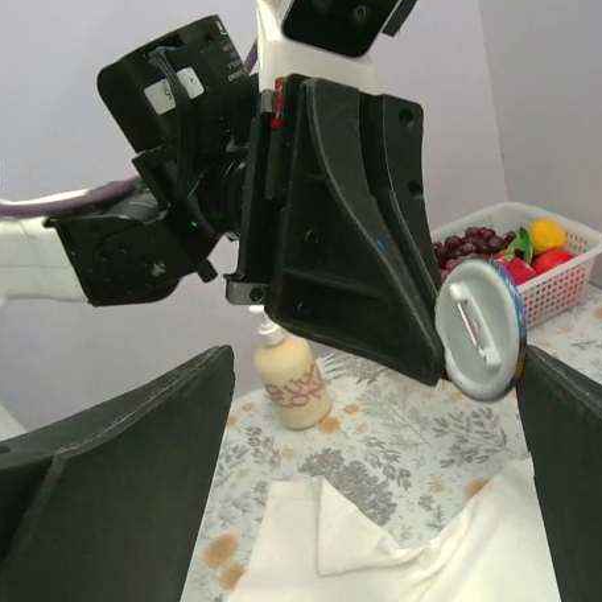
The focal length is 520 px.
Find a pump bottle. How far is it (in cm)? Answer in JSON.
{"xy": [285, 363], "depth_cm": 66.9}
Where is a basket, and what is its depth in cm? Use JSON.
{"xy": [557, 291], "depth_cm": 74.2}
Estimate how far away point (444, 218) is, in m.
0.94
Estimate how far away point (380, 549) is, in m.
0.53
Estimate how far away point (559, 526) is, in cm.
11.3
